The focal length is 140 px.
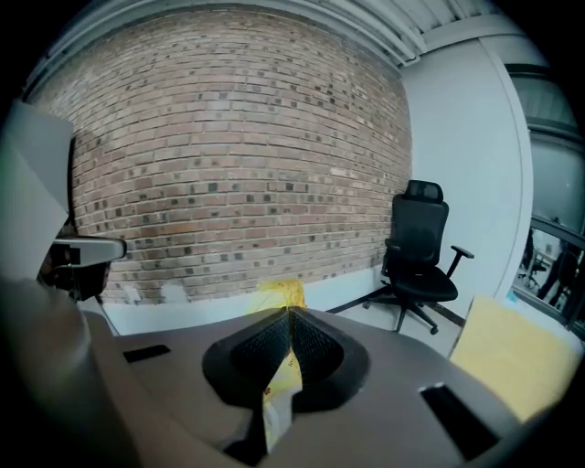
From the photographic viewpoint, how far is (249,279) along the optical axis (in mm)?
761

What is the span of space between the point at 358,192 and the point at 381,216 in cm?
35.0

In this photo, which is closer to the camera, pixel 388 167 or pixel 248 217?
pixel 248 217

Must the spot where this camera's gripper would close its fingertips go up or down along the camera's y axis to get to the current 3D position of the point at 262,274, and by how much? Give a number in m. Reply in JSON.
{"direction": "down", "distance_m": 0.152}

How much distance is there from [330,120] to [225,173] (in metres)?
0.68

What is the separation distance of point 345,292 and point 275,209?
87.4 centimetres

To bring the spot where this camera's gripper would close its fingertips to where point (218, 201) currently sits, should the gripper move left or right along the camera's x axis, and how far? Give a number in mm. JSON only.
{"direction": "left", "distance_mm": 345}

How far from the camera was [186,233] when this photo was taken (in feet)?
1.89

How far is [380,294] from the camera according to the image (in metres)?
1.21

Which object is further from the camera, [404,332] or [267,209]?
[404,332]

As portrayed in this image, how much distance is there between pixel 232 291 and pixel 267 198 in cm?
55.8

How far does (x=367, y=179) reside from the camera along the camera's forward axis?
87.3 cm

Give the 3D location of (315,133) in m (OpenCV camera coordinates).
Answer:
(0.129, -0.593, 0.658)

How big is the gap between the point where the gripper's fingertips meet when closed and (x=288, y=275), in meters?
0.76

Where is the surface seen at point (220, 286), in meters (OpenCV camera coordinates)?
(-0.408, 0.266, 0.710)

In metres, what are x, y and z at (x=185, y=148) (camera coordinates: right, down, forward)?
(-0.488, -0.413, 0.464)

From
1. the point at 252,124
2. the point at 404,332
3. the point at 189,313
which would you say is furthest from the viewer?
the point at 404,332

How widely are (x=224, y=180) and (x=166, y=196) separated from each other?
28.7 cm

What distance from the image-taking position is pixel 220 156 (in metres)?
0.54

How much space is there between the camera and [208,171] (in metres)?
0.54

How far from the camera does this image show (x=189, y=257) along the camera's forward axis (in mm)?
607

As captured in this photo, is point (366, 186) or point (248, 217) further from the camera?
point (366, 186)

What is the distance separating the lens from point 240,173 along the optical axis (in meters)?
0.59

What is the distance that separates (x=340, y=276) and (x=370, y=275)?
364mm

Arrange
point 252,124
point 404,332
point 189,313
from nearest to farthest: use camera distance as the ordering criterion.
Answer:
point 252,124
point 189,313
point 404,332

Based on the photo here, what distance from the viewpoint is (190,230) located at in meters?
0.58

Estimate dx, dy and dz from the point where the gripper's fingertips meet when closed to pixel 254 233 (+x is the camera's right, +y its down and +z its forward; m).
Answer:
(-0.191, -0.084, 0.594)
